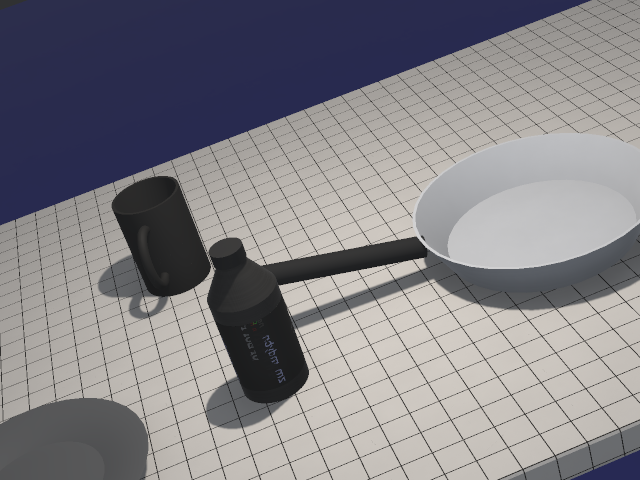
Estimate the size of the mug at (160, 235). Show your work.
True span ~ 13.0 cm
Edge pixels: (139, 181), (183, 292)
Span in pixels = sqrt((183 - 139)**2 + (292 - 181)**2) = 119 px
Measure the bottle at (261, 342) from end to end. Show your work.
True span ~ 15.7 cm
Edge pixels: (221, 240), (284, 398)
Span in pixels = sqrt((284 - 221)**2 + (398 - 240)**2) = 170 px
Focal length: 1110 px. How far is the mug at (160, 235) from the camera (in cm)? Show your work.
Distance = focal length * true span / span in pixels = 1110 * 13.0 / 119 = 121.3 cm
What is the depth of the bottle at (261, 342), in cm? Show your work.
Distance = focal length * true span / span in pixels = 1110 * 15.7 / 170 = 102.5 cm
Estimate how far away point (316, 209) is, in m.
1.26
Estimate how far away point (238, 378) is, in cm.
100.5
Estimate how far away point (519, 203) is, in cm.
115.2
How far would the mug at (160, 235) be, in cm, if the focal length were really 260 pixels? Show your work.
Distance = focal length * true span / span in pixels = 260 * 13.0 / 119 = 28.4 cm
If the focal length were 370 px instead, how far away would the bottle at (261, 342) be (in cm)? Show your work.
Distance = focal length * true span / span in pixels = 370 * 15.7 / 170 = 34.2 cm
